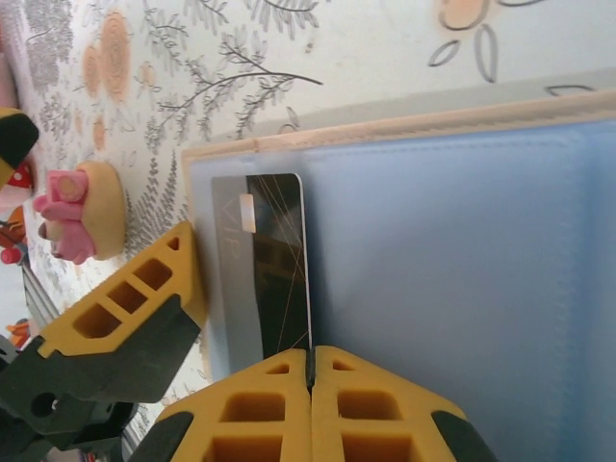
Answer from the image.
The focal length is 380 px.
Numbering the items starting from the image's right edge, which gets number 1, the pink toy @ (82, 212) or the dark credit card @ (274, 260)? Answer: the dark credit card
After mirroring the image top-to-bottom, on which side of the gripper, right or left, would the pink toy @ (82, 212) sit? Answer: left
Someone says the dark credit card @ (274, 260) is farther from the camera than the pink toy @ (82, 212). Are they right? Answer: no
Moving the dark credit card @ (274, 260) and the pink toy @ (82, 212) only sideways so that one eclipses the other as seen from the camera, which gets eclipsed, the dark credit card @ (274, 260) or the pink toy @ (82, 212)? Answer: the pink toy
